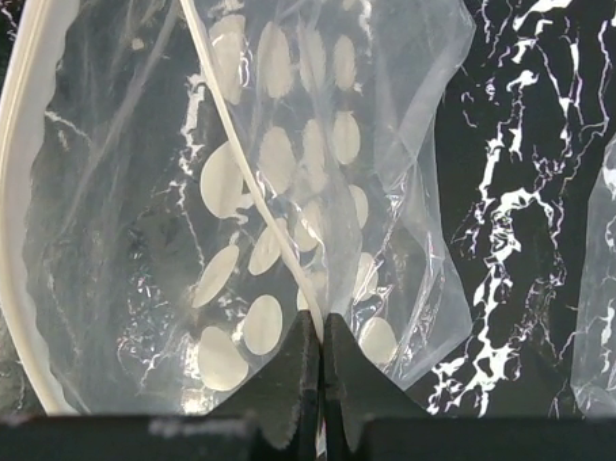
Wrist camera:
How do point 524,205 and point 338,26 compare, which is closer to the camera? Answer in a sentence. Depth-wise, of point 524,205 and point 338,26, the nearer is point 338,26.
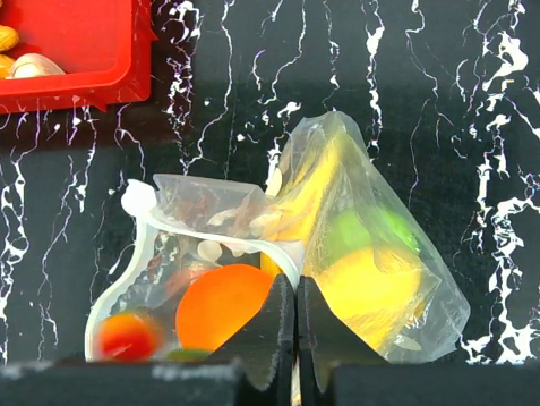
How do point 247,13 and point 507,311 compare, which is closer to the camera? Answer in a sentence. Depth-wise, of point 247,13 and point 507,311, the nearer is point 507,311.
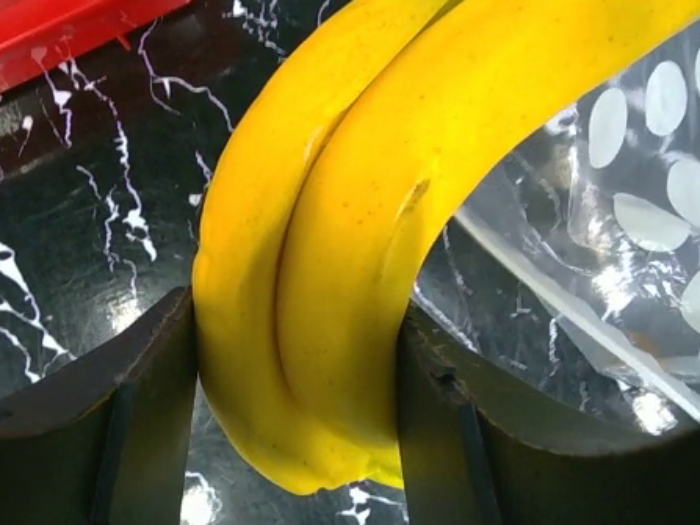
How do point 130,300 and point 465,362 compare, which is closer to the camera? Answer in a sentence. Depth-wise, of point 130,300 and point 465,362, the nearer is point 465,362.
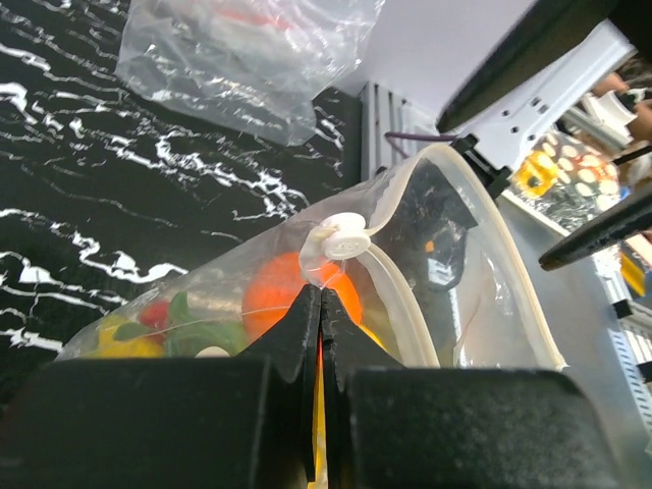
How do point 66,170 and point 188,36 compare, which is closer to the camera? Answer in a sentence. Depth-wise, of point 66,170 and point 188,36, the nearer is point 66,170.
